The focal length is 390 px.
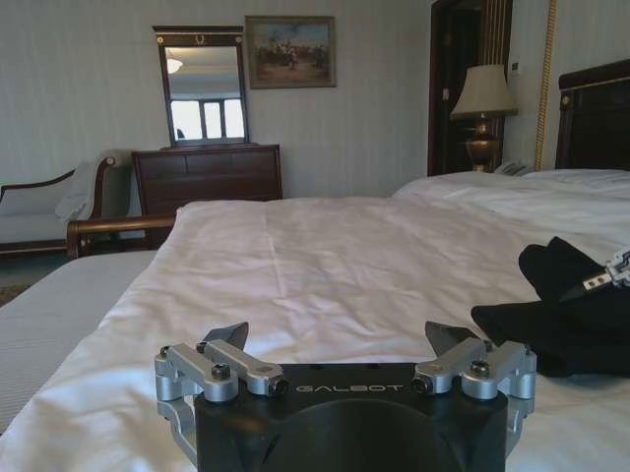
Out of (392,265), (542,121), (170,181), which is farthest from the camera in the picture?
(170,181)

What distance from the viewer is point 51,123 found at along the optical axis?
10.655 feet

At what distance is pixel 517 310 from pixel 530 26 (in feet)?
8.891

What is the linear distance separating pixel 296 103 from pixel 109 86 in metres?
1.608

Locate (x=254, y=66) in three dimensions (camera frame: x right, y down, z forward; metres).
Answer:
(-0.561, -1.569, 3.463)

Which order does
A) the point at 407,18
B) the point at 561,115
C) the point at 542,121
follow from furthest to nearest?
1. the point at 407,18
2. the point at 542,121
3. the point at 561,115

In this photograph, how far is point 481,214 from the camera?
4.112ft

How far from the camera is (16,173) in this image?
327.7 cm

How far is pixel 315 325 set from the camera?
20.65 inches

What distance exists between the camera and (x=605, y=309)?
0.423m

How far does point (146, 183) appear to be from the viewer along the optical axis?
3062 millimetres

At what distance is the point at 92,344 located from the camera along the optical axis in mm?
509

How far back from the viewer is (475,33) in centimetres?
358.3

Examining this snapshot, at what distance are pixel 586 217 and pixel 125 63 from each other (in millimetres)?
3538

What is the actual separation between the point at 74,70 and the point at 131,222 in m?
2.323

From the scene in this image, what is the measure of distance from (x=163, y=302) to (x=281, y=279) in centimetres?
20.1

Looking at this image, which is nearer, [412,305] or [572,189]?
[412,305]

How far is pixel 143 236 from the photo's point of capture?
10.803 feet

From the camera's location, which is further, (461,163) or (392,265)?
(461,163)

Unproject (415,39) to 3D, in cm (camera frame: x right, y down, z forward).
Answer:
(94.9, -194.4, 371.7)

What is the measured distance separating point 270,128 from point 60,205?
1851mm

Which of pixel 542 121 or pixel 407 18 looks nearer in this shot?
pixel 542 121

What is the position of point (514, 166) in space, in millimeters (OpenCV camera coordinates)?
(1236, -470, 2425)
